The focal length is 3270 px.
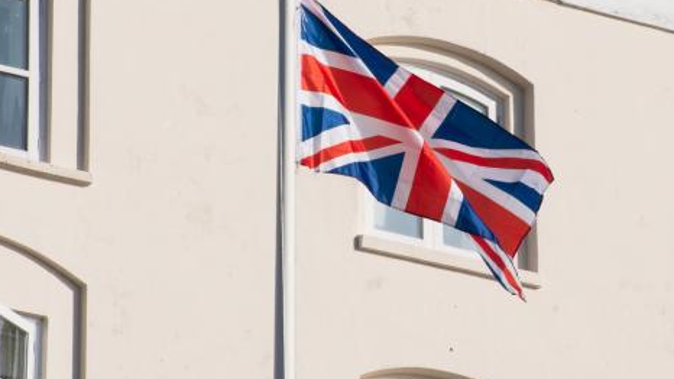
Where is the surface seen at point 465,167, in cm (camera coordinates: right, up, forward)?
(76, 13, 1948)

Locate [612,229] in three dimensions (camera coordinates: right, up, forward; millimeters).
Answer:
(1962, -283, 23299)

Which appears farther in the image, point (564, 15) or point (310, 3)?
point (564, 15)

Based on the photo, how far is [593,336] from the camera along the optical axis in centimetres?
2291

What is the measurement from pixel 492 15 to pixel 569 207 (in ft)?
4.85

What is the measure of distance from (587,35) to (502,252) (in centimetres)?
463

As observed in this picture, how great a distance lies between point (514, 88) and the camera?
23372 mm

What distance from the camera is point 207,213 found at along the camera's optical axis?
21.5 metres

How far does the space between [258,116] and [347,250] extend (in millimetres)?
1089

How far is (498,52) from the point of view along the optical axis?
2322 cm

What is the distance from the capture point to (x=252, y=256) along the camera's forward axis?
21527 mm

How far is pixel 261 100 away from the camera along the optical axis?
2197cm

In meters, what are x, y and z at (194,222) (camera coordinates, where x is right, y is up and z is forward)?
(-0.93, -0.21, 21.38)

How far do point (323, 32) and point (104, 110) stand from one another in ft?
8.60

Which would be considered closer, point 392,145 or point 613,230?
point 392,145

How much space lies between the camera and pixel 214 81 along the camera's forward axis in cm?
2182

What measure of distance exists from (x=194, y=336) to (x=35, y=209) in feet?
4.39

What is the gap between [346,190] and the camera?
22.2 metres

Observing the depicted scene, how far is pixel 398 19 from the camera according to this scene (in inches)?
898

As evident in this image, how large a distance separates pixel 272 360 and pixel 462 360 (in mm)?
1547
